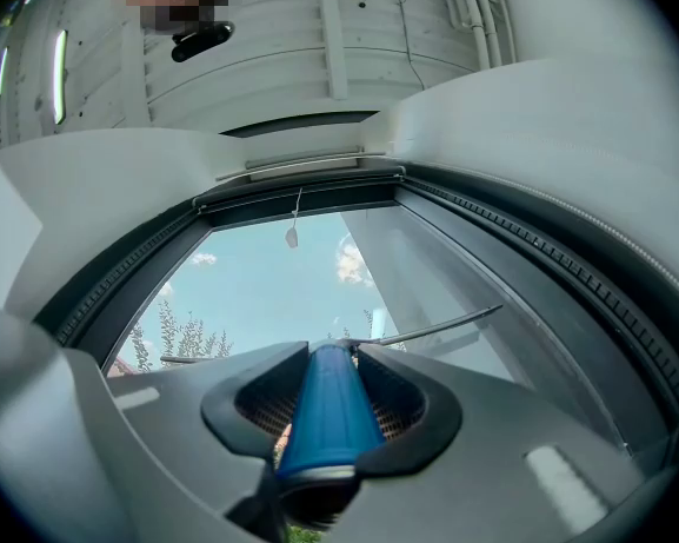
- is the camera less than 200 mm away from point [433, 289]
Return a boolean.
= false
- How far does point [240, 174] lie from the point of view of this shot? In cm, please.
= 63.0
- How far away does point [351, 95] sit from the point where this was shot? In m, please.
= 0.892
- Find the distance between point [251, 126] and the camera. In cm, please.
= 94.0
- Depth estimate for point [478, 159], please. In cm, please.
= 28.0
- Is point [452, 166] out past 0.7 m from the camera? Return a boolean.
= false
